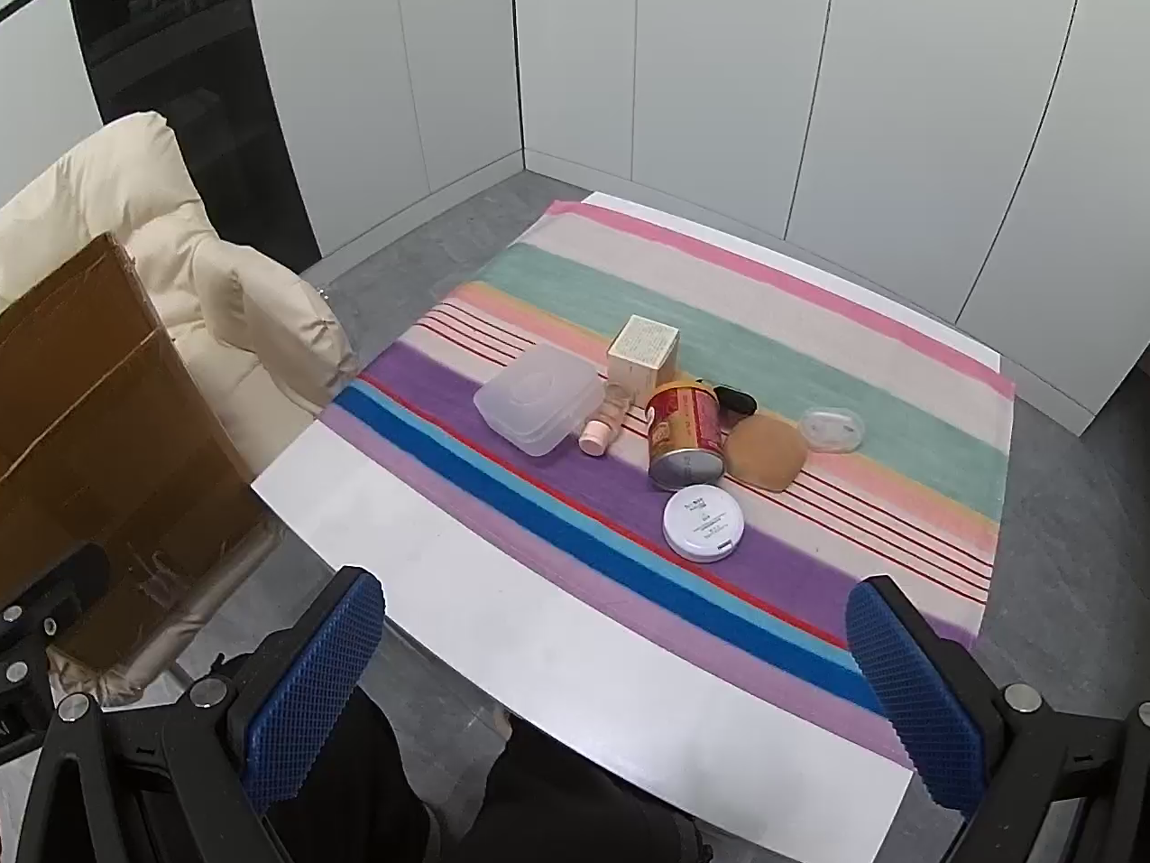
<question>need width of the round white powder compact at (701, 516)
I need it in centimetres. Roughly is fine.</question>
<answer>6</answer>
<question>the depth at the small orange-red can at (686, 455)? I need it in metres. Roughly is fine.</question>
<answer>0.37</answer>
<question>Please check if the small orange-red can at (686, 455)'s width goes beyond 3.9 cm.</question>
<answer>yes</answer>
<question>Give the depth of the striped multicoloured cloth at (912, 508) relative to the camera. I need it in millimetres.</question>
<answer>396</answer>
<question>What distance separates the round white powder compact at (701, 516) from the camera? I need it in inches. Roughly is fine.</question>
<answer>15</answer>
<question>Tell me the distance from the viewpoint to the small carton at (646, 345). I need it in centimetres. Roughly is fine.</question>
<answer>43</answer>
